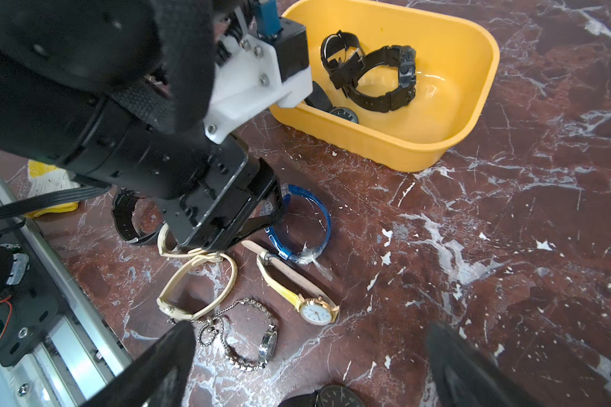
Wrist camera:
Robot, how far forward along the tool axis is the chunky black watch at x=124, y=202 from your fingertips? 18.4 centimeters
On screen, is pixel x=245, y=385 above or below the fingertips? below
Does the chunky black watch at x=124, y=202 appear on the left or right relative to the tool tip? left
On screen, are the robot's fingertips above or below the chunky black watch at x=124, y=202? below
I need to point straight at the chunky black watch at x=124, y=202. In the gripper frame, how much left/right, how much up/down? 21.7 centimeters to the left, 4.6 centimeters down
